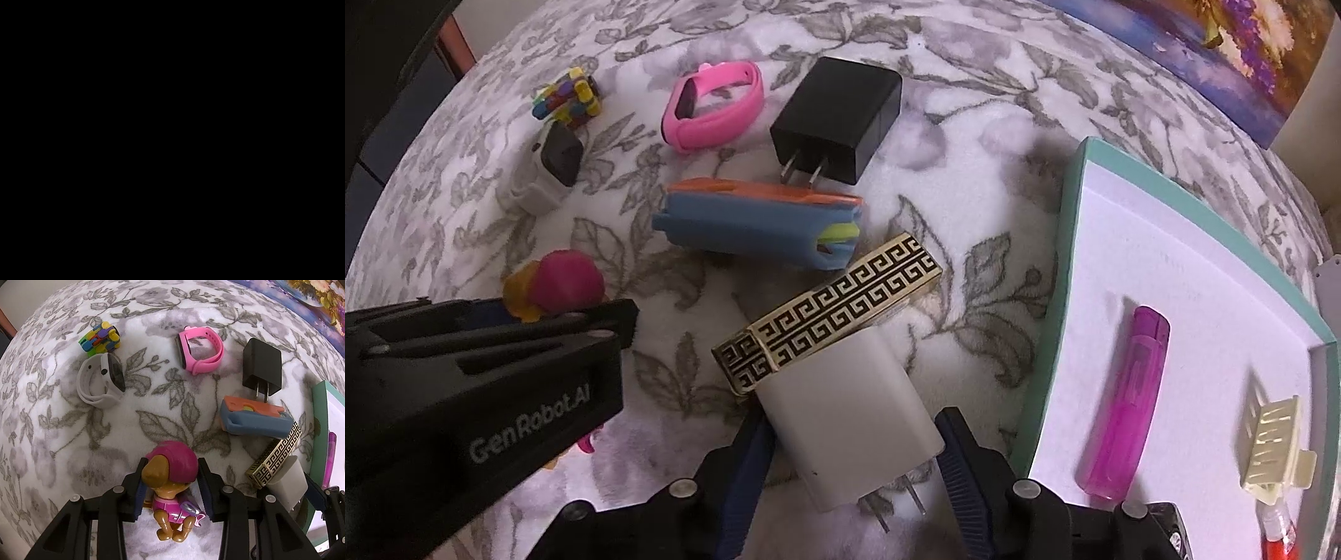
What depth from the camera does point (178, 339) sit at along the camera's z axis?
14.0cm

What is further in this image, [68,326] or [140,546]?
[68,326]

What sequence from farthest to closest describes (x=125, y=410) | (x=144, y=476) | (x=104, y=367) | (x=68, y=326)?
(x=68, y=326) → (x=125, y=410) → (x=104, y=367) → (x=144, y=476)

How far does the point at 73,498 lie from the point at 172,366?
144 mm

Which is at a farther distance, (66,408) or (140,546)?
(66,408)

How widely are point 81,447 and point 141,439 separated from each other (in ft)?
0.213

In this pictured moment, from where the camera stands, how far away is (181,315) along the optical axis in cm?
15.7

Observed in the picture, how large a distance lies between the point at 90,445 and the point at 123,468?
0.137 ft

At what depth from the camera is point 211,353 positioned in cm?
15.1

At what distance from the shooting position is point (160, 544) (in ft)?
0.340

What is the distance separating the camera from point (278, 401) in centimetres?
13.8

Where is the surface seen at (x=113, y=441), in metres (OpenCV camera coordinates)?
(-0.055, 0.019, 0.128)

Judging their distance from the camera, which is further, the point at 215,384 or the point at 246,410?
the point at 215,384

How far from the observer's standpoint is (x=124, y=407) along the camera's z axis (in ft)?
0.446

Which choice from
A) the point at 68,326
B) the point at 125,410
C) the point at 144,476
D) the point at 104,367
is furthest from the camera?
the point at 68,326

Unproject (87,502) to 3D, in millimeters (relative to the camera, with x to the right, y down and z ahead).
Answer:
(-50, 49, 67)

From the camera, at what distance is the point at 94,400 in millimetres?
120

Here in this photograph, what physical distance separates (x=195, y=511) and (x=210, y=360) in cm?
13.2

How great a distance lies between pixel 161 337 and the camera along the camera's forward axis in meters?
0.157

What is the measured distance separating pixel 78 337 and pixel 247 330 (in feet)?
0.816

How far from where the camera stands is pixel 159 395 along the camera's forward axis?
0.455ft

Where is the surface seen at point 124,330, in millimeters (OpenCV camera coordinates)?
(-60, -114, 154)

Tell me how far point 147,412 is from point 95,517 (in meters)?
0.098
